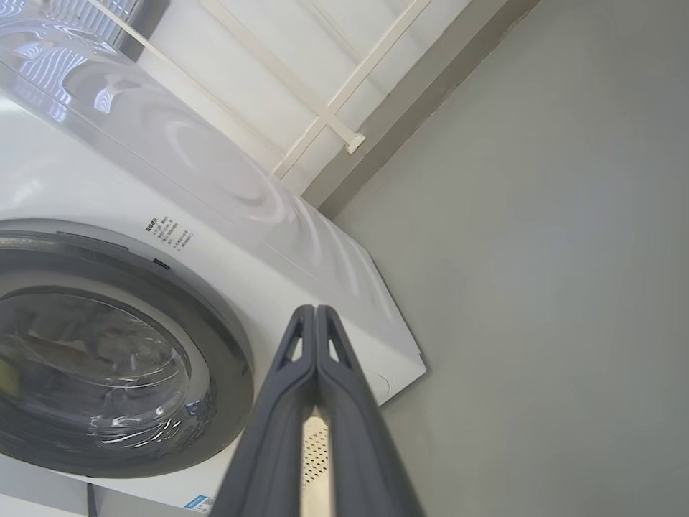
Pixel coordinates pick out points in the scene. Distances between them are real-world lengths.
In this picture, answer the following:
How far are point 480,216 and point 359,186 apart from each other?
0.547m

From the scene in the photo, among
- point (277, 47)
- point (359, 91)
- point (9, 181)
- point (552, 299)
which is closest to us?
point (9, 181)

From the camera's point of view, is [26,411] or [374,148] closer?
[26,411]

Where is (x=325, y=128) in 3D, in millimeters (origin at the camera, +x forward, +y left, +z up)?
(1209, 63, 450)

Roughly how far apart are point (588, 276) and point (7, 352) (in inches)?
32.59

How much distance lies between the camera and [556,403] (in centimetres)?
45.6

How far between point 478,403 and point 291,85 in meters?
0.983

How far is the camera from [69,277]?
36.3cm

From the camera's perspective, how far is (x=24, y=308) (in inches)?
15.32

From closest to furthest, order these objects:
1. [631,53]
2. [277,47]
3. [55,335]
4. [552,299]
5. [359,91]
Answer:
[55,335] < [552,299] < [631,53] < [277,47] < [359,91]

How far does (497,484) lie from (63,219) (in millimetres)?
608

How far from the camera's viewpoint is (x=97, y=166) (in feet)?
1.101

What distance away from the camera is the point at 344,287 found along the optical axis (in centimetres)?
57.6

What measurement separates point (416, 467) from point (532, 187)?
0.533 meters

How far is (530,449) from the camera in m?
0.447

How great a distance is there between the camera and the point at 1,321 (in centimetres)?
39.4

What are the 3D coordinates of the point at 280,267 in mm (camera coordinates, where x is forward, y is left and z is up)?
(453, 83, -13)

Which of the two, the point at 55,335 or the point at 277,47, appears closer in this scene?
the point at 55,335

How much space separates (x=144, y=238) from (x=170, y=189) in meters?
0.064

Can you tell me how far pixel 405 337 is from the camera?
0.617 metres

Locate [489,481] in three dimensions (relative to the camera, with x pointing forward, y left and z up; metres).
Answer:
(0.458, -0.184, -0.284)

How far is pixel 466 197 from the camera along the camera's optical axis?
81.4 centimetres
